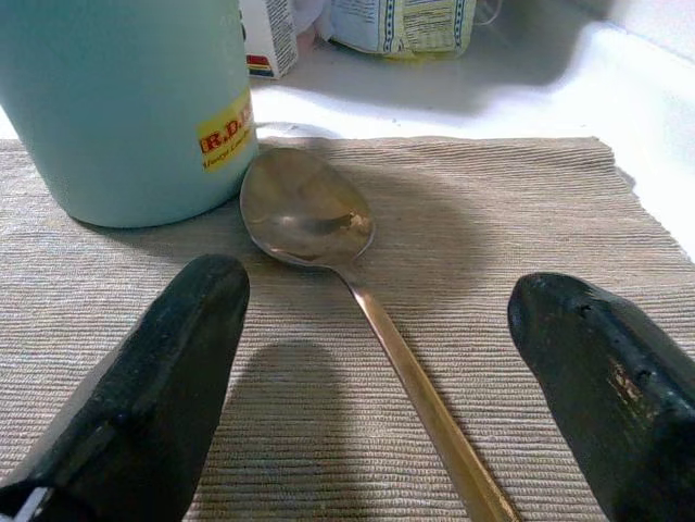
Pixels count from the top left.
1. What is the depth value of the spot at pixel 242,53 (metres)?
0.136
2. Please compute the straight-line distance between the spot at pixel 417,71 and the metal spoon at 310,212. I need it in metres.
0.160
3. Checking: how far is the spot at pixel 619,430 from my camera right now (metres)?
0.065
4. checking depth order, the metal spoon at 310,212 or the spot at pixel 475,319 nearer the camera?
spot at pixel 475,319
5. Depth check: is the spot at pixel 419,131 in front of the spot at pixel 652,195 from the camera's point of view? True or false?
False.
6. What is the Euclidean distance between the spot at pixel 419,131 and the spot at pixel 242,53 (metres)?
0.085
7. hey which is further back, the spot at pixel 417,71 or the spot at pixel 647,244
spot at pixel 417,71
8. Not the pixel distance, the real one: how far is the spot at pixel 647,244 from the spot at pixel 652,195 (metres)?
0.030
